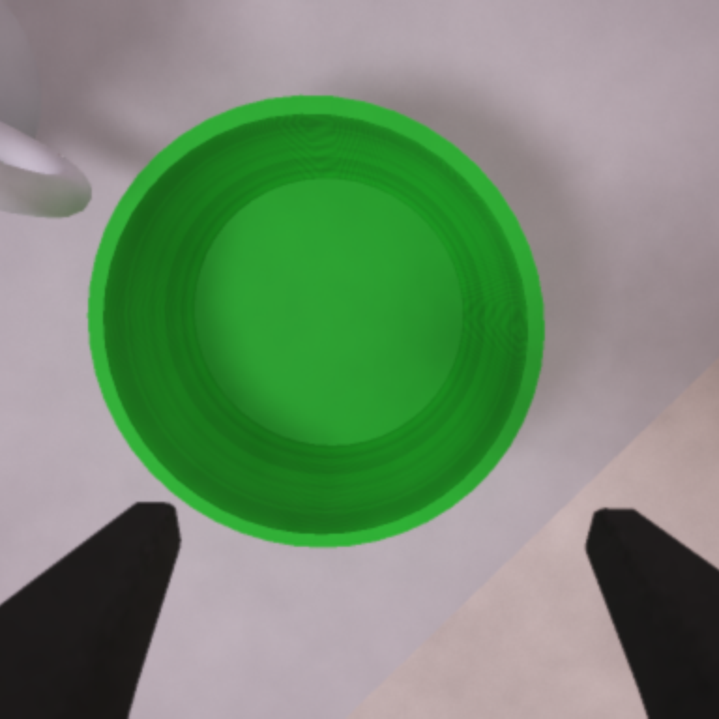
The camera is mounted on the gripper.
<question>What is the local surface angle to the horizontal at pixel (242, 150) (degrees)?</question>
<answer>71°.</answer>
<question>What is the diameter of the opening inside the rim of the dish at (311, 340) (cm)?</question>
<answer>11.1 cm.</answer>
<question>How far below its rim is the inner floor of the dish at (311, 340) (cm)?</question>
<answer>3.6 cm.</answer>
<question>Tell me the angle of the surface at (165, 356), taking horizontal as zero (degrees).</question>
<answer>68°.</answer>
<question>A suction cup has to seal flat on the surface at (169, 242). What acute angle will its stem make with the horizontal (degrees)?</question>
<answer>21°.</answer>
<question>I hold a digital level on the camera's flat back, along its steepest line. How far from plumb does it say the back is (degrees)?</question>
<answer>76°.</answer>
